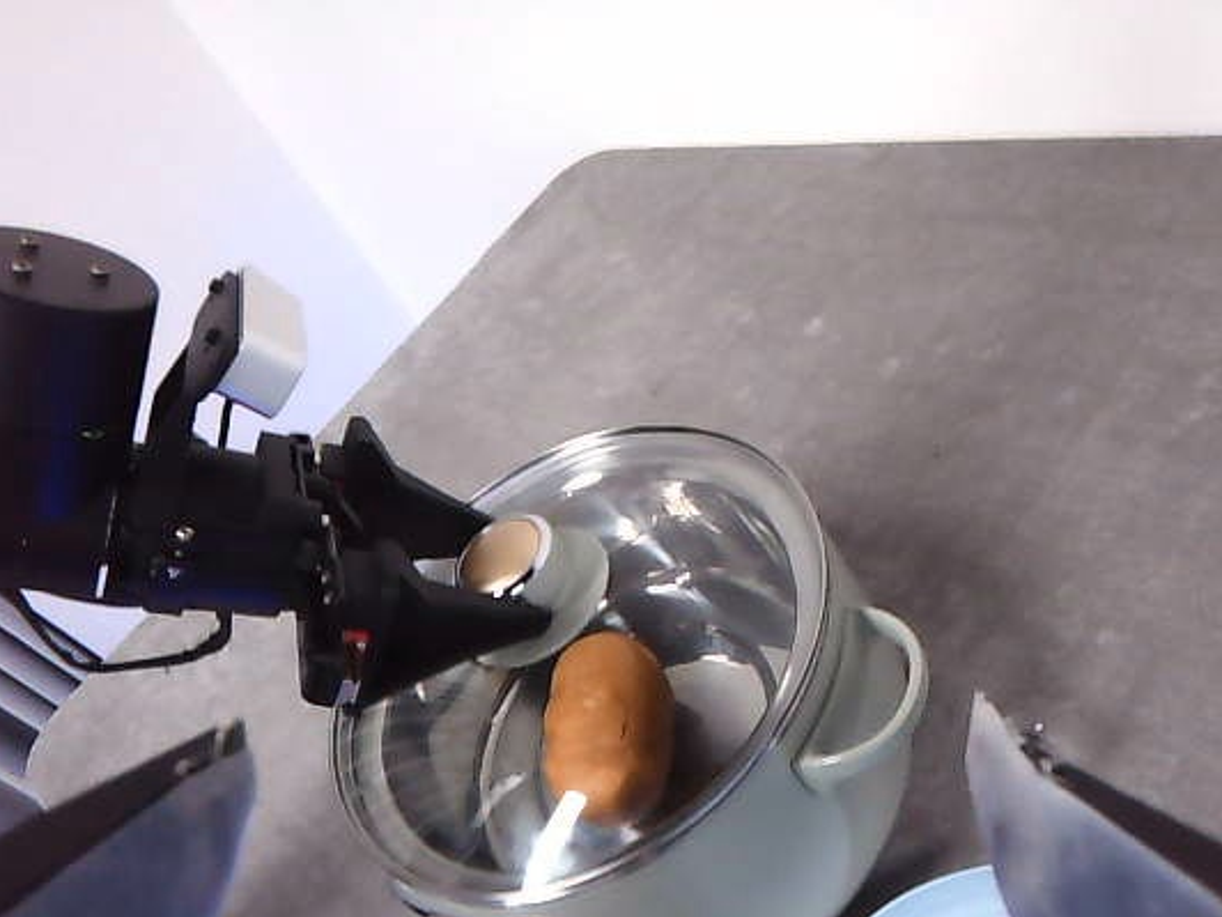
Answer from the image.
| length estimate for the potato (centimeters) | 8.8 |
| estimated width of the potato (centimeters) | 5.6 |
